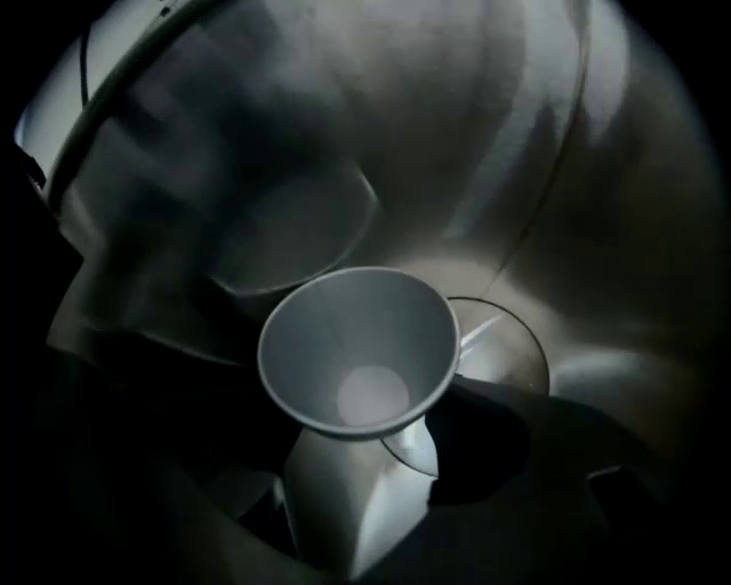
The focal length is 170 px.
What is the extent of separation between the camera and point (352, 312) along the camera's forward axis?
0.364ft

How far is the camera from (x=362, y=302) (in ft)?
0.361
